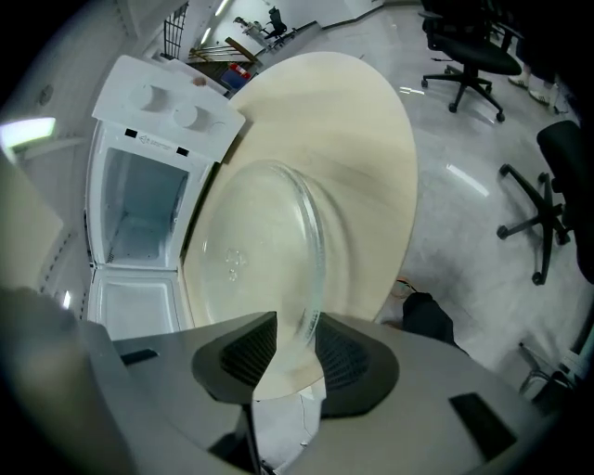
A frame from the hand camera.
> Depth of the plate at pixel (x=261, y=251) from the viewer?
about 14.3 cm
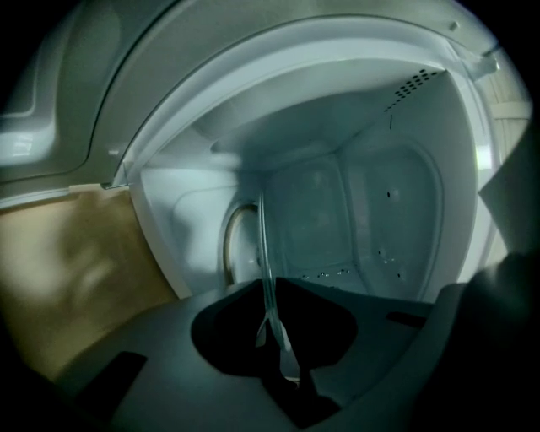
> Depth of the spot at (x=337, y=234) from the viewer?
about 27.9 cm
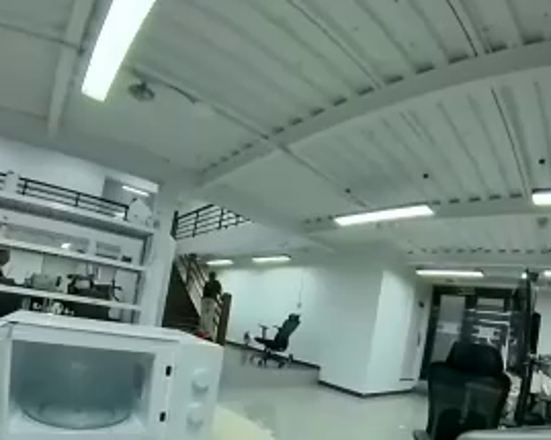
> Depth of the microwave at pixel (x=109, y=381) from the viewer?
about 66.1 cm
